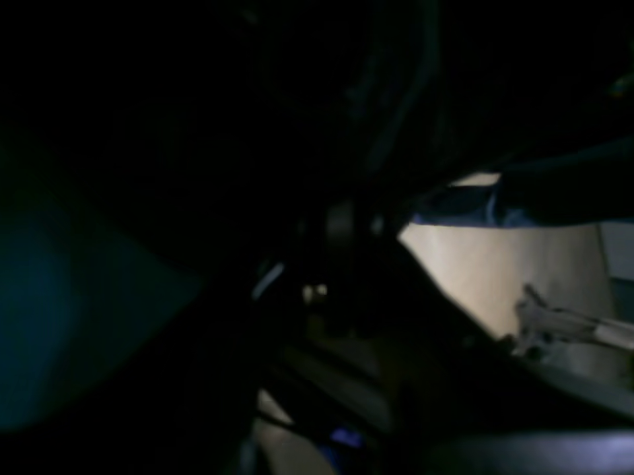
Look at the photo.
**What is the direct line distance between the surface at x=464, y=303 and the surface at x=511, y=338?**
51.0 cm

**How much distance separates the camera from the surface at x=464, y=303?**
161.7 cm

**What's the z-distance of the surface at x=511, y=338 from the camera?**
187.8 cm

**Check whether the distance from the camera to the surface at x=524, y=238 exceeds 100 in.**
No

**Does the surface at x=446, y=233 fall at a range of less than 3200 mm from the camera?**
Yes

